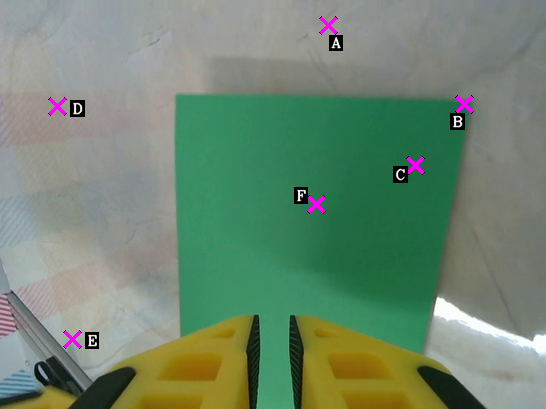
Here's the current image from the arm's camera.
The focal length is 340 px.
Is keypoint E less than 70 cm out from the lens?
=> yes
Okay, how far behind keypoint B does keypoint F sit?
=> 3.1 cm
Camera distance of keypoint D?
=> 23.5 cm
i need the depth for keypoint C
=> 9.1 cm
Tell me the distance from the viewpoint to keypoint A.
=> 9.7 cm
